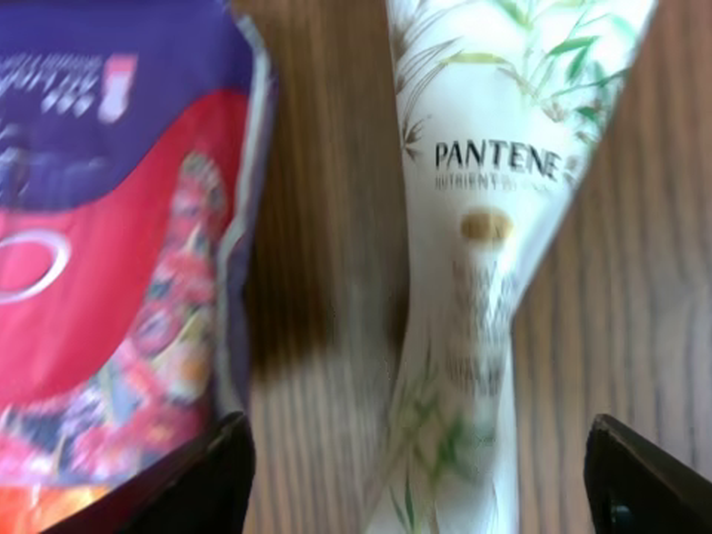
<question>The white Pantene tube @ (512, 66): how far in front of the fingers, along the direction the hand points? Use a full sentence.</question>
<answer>Projected onto the approach axis, the distance from the fingertips to the white Pantene tube @ (512, 66) comes to 0.075 m.</answer>
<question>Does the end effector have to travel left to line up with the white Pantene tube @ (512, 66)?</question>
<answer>no</answer>
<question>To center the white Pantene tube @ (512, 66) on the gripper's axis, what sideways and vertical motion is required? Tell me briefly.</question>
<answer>It's 0.026 m right and 0.066 m up.</answer>
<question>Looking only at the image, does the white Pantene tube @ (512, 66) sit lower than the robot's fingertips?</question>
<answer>No.</answer>
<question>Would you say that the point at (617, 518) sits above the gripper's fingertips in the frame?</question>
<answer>No.</answer>
